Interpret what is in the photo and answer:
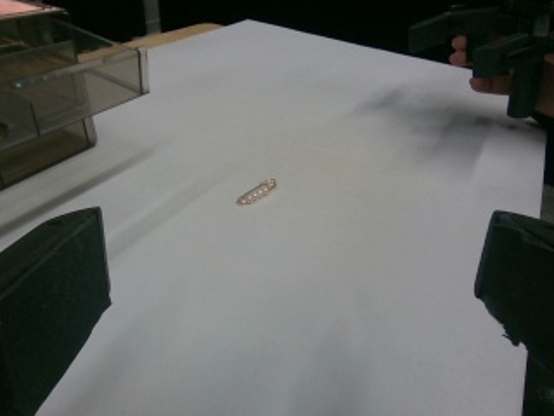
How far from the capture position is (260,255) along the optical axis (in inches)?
9.26

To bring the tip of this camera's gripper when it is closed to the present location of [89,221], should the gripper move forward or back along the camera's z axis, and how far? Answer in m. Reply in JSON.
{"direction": "back", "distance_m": 0.038}

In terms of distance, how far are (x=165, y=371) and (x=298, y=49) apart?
0.524 meters

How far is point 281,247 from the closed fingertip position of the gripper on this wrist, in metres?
0.130

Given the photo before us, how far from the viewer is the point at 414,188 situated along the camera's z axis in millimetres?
312

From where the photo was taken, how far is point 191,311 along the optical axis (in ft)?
0.649

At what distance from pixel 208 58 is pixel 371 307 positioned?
1.410ft

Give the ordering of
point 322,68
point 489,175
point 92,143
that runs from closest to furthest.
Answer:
point 92,143
point 489,175
point 322,68

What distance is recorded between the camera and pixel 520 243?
0.078 meters

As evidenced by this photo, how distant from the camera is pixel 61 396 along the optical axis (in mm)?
156

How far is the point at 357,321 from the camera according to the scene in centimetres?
20.5

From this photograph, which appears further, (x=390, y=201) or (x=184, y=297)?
(x=390, y=201)

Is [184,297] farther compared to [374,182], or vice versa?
[374,182]

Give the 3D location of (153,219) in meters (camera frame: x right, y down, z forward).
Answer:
(-0.084, 0.008, 0.250)

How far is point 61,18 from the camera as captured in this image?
249 mm

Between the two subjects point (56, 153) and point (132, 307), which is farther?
point (56, 153)

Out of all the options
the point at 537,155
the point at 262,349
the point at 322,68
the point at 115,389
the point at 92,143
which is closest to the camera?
the point at 115,389

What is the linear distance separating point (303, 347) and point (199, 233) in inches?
3.96

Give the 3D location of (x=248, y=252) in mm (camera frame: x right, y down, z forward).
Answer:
(-18, 28, 236)

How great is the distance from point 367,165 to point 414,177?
0.040 meters

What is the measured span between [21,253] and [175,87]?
39.9 centimetres

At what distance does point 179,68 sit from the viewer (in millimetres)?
477

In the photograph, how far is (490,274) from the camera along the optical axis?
0.086 metres

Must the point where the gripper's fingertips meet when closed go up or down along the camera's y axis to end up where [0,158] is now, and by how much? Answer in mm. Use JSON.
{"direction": "up", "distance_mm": 41}

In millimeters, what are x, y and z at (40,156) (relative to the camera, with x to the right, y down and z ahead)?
(-178, -38, 271)

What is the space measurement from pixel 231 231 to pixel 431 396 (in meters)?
0.144

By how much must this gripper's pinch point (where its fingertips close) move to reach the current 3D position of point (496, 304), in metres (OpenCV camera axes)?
(0.045, 0.014, -0.029)
